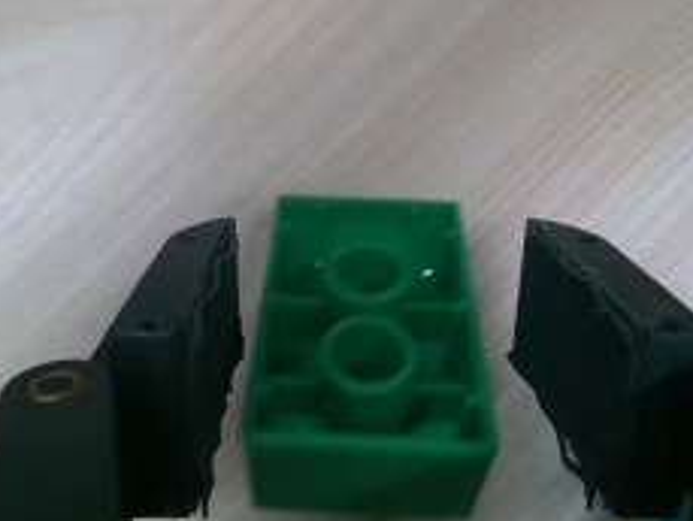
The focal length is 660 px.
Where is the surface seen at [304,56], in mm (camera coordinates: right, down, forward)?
(-8, -40, 126)

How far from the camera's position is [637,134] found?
0.124 m

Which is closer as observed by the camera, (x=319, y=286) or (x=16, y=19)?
(x=319, y=286)

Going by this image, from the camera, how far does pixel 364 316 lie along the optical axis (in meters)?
0.086

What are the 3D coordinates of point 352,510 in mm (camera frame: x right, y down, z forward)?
(1, 35, 92)

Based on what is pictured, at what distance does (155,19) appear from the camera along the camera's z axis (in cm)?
12.7

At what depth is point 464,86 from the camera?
125 millimetres

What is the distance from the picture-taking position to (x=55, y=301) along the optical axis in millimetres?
118

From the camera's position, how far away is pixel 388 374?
84mm

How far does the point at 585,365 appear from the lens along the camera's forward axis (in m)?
0.080

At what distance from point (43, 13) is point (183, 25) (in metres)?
0.029

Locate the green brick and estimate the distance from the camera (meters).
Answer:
[370, 358], 0.085 meters

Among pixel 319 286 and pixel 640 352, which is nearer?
pixel 640 352

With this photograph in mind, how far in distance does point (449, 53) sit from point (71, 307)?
86 mm

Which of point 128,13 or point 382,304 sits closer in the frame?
point 382,304

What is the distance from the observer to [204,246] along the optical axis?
8.9 cm
